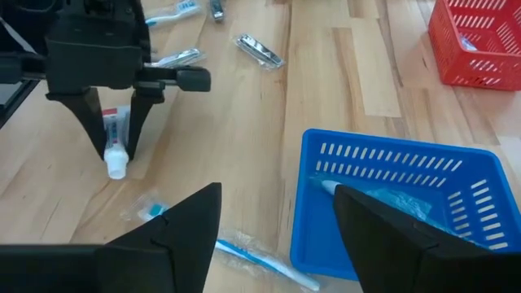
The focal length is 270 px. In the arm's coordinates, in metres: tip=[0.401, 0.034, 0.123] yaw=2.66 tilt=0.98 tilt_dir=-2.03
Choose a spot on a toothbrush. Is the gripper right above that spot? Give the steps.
Toothbrush: pixel (266, 261)
Spot straight below the gripper: (276, 262)
Offset right in the image ≈ -0.008 m
Offset up in the image ≈ 0.000 m
Image right, in the arm's axes = (cos(yaw), sin(yaw)) = (cos(2.66), sin(2.66)) = (-0.886, 0.463)
Image up, in the arm's axes = (-sin(yaw), cos(yaw)) = (-0.463, -0.886)
Move = offset right × image right + offset up × image up = -0.008 × (-0.886, 0.463) + 0.000 × (-0.463, -0.886) = (0.007, -0.004) m
Target = tip + move = (0.401, 0.034) + (0.007, -0.004) = (0.408, 0.030) m
Distance to move = √(0.007² + (-0.004)²) = 0.008 m
Lined up (within 0.02 m)? 0.008 < 0.02, so yes
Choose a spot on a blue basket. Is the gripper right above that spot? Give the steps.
Blue basket: pixel (451, 176)
Spot straight below the gripper: (276, 262)
Offset right in the image ≈ 0.156 m
Offset up in the image ≈ 0.066 m
Image right, in the arm's axes = (cos(yaw), sin(yaw)) = (cos(2.66), sin(2.66)) = (-0.886, 0.463)
Image up, in the arm's axes = (-sin(yaw), cos(yaw)) = (-0.463, -0.886)
Move = offset right × image right + offset up × image up = 0.156 × (-0.886, 0.463) + 0.066 × (-0.463, -0.886) = (-0.169, 0.014) m
Target = tip + move = (0.401, 0.034) + (-0.169, 0.014) = (0.232, 0.048) m
Distance to move = √((-0.169)² + 0.014²) = 0.170 m
Lined up (within 0.02 m)? 0.170 ≥ 0.02, so no
